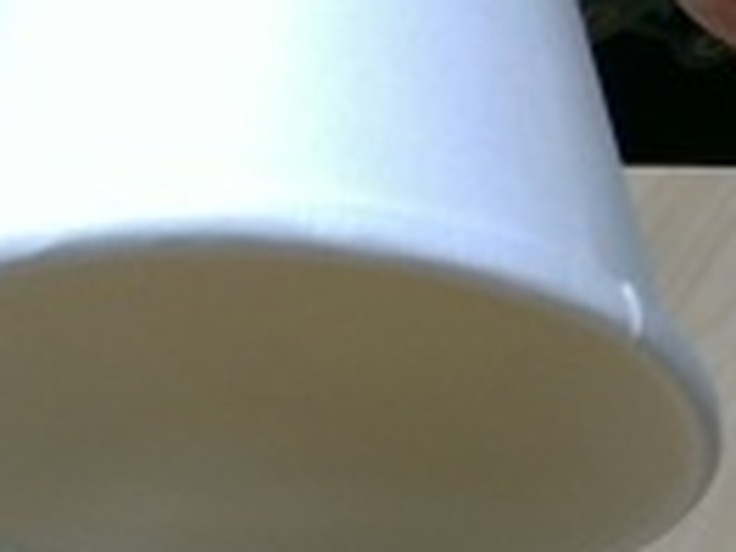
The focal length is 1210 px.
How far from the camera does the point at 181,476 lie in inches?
4.00

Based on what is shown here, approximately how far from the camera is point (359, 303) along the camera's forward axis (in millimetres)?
80

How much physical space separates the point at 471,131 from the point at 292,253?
0.018 meters

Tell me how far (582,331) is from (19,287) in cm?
3.7

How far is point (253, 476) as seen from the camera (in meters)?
0.101

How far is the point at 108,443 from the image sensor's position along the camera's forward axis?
97 millimetres

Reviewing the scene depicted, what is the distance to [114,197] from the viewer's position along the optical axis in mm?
76

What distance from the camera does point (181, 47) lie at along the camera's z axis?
0.086 meters

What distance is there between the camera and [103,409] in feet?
0.303

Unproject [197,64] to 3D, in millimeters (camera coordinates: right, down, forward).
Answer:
(-12, -15, 84)

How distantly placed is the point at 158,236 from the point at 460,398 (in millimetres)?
27

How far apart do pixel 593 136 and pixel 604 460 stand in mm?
25

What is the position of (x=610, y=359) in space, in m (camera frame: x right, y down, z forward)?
(0.016, 0.006, 0.086)

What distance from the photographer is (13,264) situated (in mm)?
77

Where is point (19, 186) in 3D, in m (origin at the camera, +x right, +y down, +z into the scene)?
(-0.024, -0.006, 0.079)

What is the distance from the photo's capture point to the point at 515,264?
8.0 centimetres

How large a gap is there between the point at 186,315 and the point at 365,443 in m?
0.022
